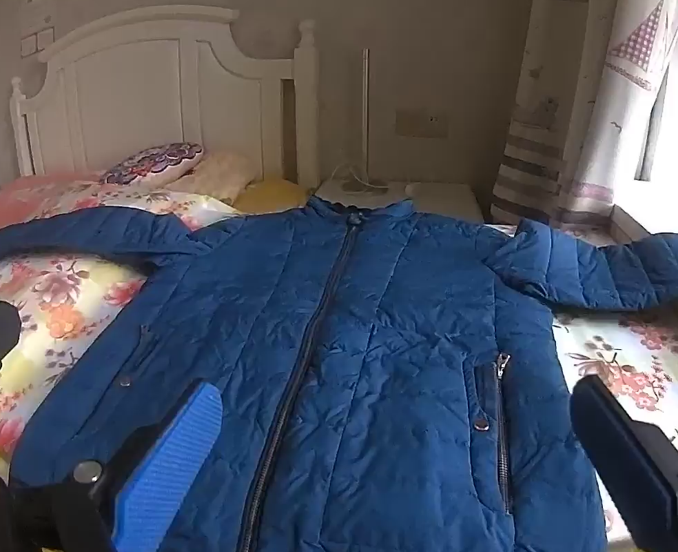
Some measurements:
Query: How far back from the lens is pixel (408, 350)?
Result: Estimated at 0.423 m.
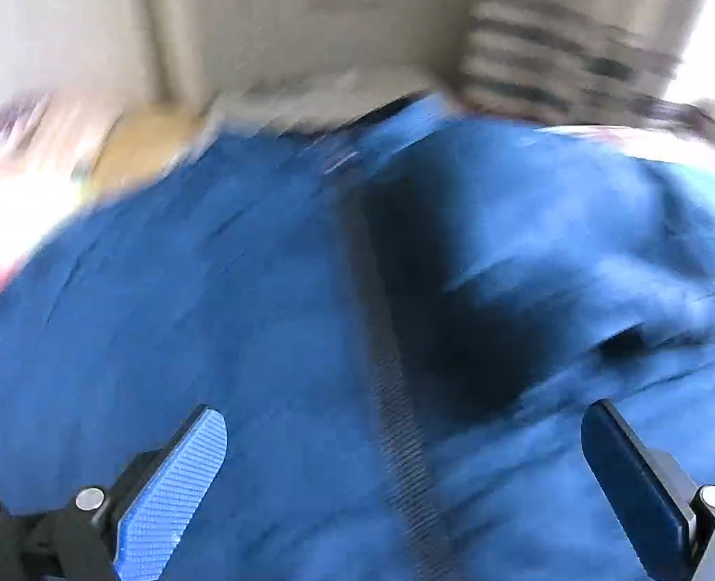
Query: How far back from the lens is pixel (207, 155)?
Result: Estimated at 0.315 m.
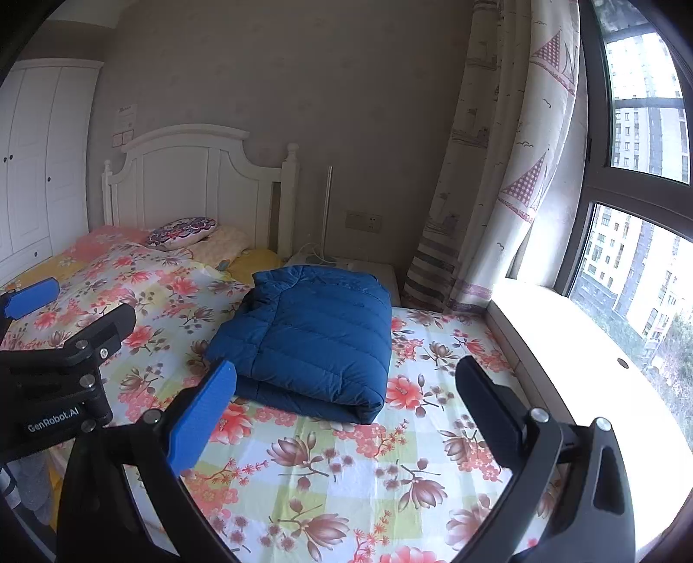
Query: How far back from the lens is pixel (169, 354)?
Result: Estimated at 0.404 m.
